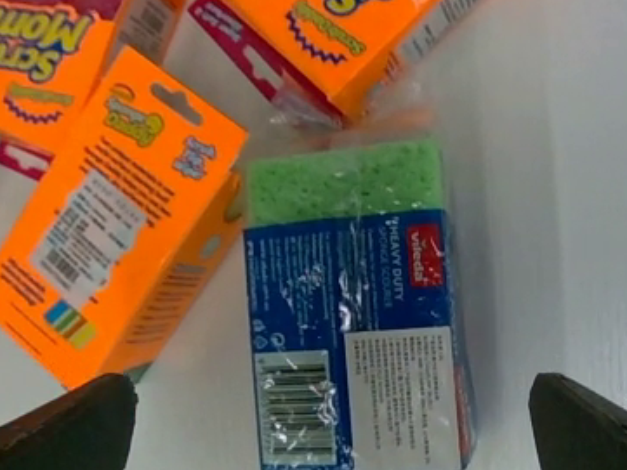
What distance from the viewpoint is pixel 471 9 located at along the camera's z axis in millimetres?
297

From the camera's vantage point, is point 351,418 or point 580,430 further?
point 351,418

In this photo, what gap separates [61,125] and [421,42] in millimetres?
158

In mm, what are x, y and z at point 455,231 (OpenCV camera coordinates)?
(61, -1, 290)

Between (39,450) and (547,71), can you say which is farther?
(547,71)

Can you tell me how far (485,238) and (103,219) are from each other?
6.29 inches

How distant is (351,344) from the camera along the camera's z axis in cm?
23.2

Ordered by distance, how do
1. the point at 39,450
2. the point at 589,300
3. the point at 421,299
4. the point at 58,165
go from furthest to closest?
the point at 58,165 → the point at 589,300 → the point at 421,299 → the point at 39,450

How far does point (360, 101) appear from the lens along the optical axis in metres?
0.285

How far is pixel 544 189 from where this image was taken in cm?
28.4

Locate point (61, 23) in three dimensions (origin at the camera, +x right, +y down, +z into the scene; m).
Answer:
(-0.110, -0.092, 0.310)

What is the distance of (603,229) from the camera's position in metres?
0.276

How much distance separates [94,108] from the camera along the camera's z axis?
0.291 metres

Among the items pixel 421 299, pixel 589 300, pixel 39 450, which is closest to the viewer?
pixel 39 450

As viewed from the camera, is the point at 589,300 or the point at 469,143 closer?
the point at 589,300

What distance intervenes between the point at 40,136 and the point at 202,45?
8.7 cm

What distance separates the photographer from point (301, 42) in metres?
0.278

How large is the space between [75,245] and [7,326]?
48 mm

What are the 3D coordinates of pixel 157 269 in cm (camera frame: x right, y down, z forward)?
(-6.3, 1.4, 27.7)

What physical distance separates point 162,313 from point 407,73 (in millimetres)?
149

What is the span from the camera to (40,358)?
0.288 m

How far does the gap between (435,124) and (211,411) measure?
165mm

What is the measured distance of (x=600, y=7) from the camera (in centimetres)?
28.8
